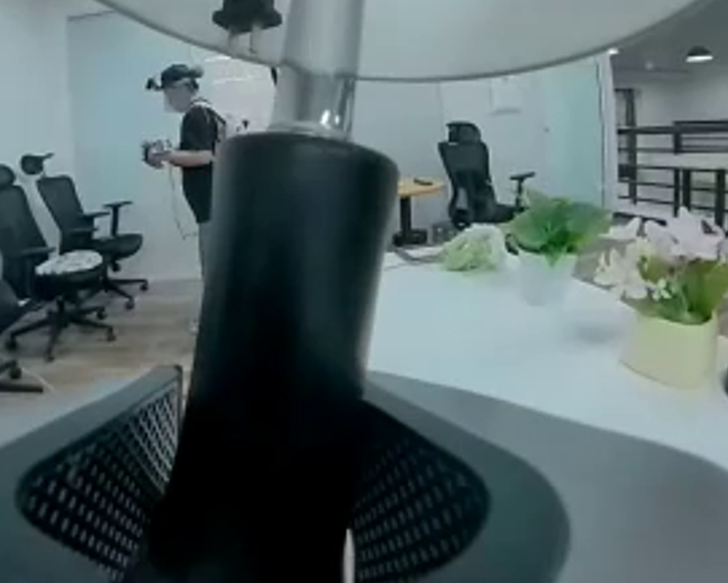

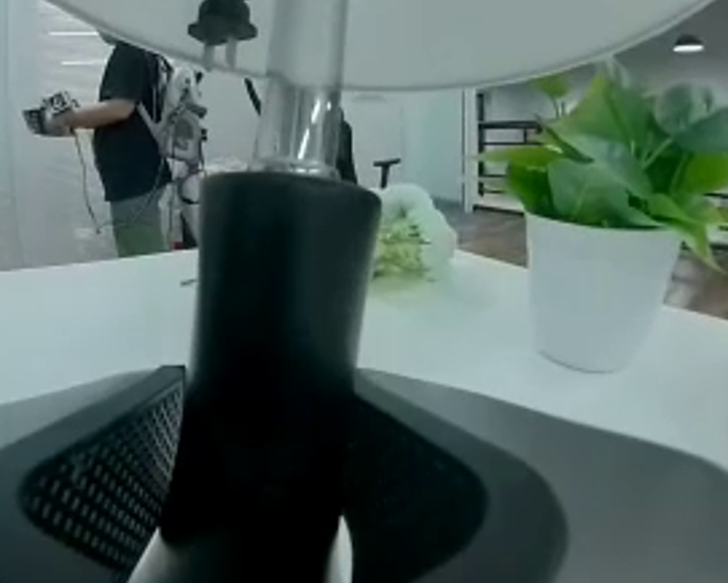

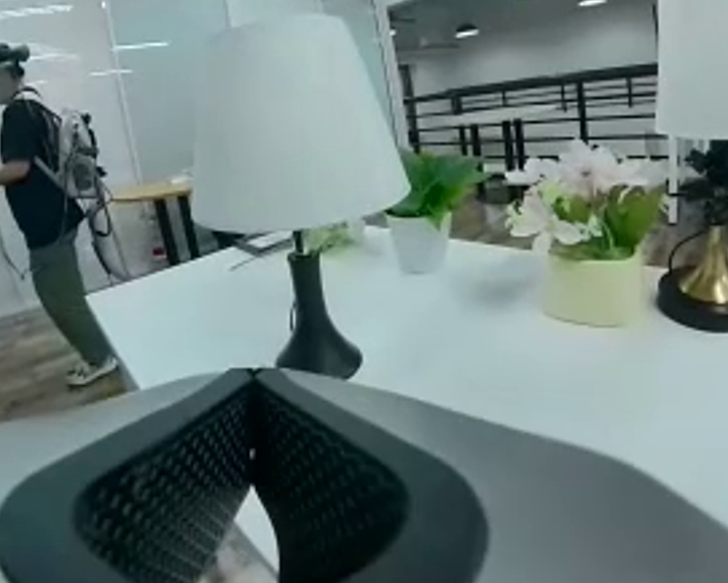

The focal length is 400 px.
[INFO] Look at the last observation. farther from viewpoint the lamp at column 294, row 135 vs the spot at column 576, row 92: the spot at column 576, row 92
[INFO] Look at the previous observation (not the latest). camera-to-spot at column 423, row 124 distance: 12 feet
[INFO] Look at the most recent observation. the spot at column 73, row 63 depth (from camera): 7 feet
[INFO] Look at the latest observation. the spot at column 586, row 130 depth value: 11 feet
